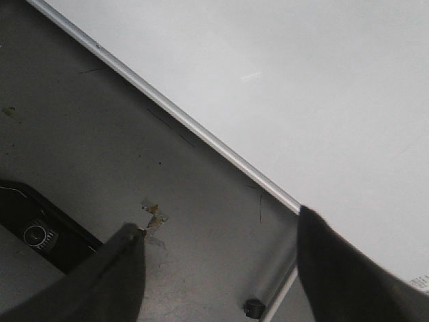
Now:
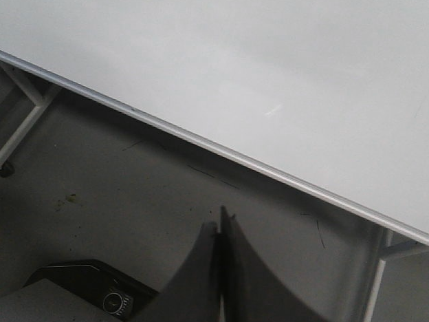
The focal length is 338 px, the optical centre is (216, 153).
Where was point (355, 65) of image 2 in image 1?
[364, 80]
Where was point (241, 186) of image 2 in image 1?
[197, 145]
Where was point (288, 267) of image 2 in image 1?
[222, 234]
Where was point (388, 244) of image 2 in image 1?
hidden
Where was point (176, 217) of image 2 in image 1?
[122, 160]
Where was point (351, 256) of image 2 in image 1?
[282, 236]
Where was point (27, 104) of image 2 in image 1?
out of view
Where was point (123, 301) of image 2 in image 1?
[46, 236]
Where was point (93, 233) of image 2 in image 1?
[28, 156]
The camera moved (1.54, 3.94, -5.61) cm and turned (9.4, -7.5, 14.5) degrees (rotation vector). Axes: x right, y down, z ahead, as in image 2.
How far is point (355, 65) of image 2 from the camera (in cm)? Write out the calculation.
In image 1: (364, 80)
Lens distortion: small
Without the rotation = (364, 80) rotated by (-9.4, 7.5, -14.5) degrees = (397, 92)
Disparity in x = 397 - 355 = 42 px
Pixels from centre = 397 - 216 = 181 px
Depth = (focal length * move right - pixels from centre * move ahead) / disparity = (338 * 1.54 - 181 * (-5.61)) / 42 = (520.52 - (-1015.41)) / 42 = 1535.93 / 42 = 36.6 cm
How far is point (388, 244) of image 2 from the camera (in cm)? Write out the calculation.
In image 1: hidden, so can't triangulate
Depth by eye ~ 100.7 cm
